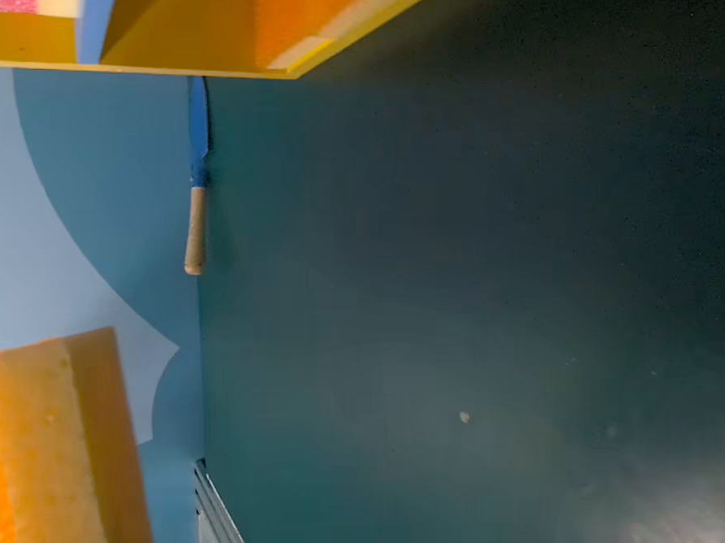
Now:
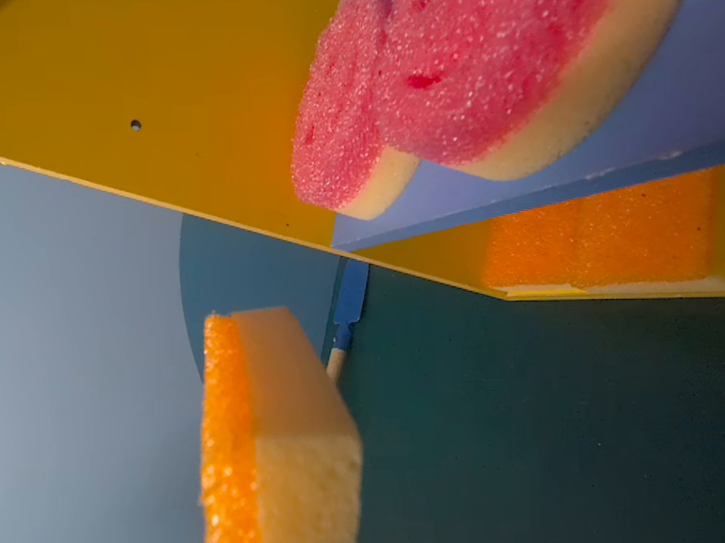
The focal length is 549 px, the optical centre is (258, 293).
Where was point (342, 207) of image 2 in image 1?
[43, 6]
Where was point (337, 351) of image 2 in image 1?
[196, 189]
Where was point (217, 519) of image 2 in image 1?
moved
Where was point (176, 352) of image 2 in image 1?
[51, 235]
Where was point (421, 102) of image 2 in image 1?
out of view
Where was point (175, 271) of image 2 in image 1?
[24, 152]
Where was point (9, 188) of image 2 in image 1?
out of view
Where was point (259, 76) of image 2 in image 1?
out of view
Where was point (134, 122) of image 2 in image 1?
out of view
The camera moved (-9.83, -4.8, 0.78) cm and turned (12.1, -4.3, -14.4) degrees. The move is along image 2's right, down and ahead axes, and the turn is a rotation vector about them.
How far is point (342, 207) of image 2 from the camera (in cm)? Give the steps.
Match in image 1: (43, 6)
Lens distortion: small, but non-square pixels can throw off triangulation
Estimated depth ≈ 27.9 cm
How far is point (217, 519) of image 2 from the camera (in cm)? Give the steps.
Match in image 1: it moved, so can't triangulate
Estimated depth ≈ 7.7 cm
